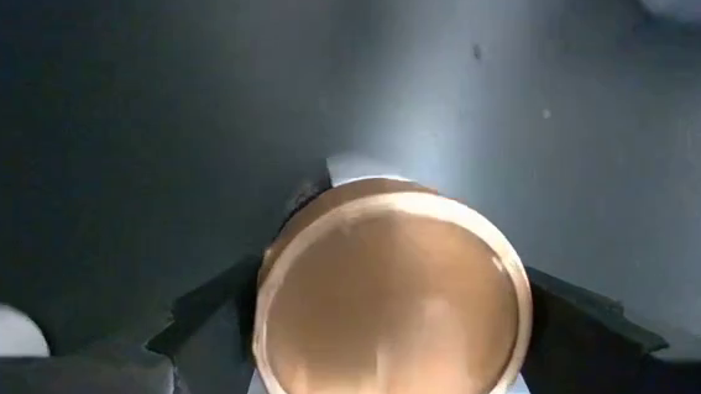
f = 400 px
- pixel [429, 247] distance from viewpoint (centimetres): 7.8
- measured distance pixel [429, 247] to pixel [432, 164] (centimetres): 10.6
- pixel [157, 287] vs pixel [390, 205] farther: pixel [157, 287]
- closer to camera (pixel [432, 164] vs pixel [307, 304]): pixel [307, 304]
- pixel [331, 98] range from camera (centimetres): 17.7
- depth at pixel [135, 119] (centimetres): 17.3
